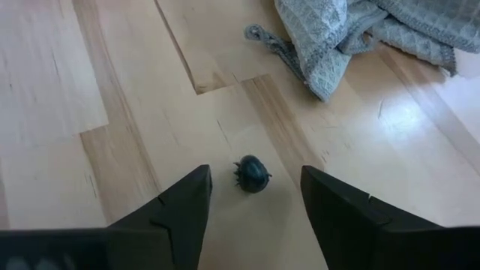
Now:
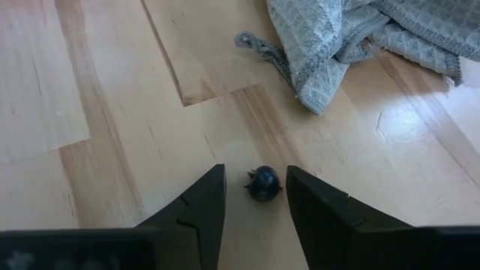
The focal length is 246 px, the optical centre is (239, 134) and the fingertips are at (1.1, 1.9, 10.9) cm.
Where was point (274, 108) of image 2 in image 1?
[282, 96]
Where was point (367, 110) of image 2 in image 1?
[369, 98]
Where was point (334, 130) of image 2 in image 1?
[339, 117]
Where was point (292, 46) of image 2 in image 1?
[301, 35]
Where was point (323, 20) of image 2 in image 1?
[330, 9]
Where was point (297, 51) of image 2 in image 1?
[306, 39]
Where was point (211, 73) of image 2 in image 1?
[222, 64]
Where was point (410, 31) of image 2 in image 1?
[407, 25]
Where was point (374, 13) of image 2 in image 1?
[373, 9]
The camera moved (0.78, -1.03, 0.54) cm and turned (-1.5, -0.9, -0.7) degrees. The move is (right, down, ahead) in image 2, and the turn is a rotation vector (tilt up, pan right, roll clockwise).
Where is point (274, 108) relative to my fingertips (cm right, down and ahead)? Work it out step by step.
In image 1: (282, 96)
Lens distortion: small
Without the rotation = (282, 96) rotated by (1.5, 0.9, 0.7) degrees = (287, 90)
Disparity in y = 90 - 108 = -18 px
Pixels from centre = 90 - 134 = -44 px
Depth = (focal length × move down - pixels from centre × move ahead) / disparity = (246 × (-1.03) - (-44) × 0.54) / (-18) = (-253.38 - (-23.76)) / (-18) = -229.62 / (-18) = 12.8 cm
Right of the camera = (x - centre x) × depth / focal length = (274 - 239) × 12.8 / 246 = 1.8 cm
Down from the camera = (y - centre y) × depth / focal length = (108 - 134) × 12.8 / 246 = -1.4 cm
Offset = (right, down, depth) - fingertips = (1.8, -1.4, 12.8) - (1.1, 1.9, 10.9) = (0.7, -3.3, 1.9) cm
Between the fingers? no
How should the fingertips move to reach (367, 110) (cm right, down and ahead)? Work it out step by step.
In image 1: (369, 98)
Lens distortion: small
Without the rotation = (369, 98) rotated by (1.5, 0.9, 0.7) degrees = (375, 93)
Disparity in y = 93 - 110 = -17 px
Pixels from centre = 93 - 134 = -41 px
Depth = (focal length × move down - pixels from centre × move ahead) / disparity = (246 × (-1.03) - (-41) × 0.54) / (-17) = (-253.38 - (-22.14)) / (-17) = -231.24 / (-17) = 13.6 cm
Right of the camera = (x - centre x) × depth / focal length = (367 - 239) × 13.6 / 246 = 7.1 cm
Down from the camera = (y - centre y) × depth / focal length = (110 - 134) × 13.6 / 246 = -1.3 cm
Offset = (right, down, depth) - fingertips = (7.1, -1.3, 13.6) - (1.1, 1.9, 10.9) = (6.0, -3.2, 2.7) cm
Between the fingers? no
